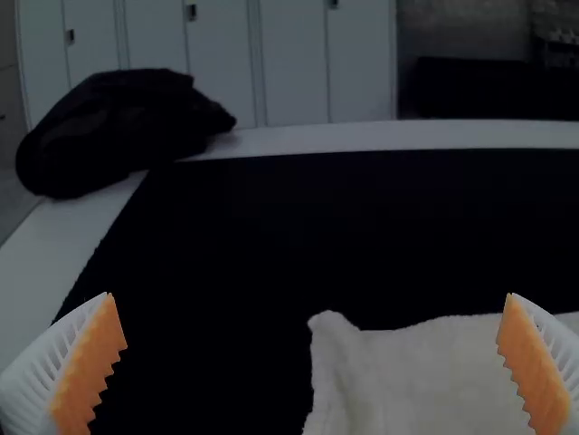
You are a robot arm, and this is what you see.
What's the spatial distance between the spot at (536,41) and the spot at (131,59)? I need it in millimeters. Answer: Straight line: 3367 millimeters.
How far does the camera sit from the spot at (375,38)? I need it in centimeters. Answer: Close to 333.0 centimeters.
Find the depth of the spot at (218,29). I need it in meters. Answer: 3.250 meters, roughly.
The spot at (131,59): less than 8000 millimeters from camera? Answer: yes
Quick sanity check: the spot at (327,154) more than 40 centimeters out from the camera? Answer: yes
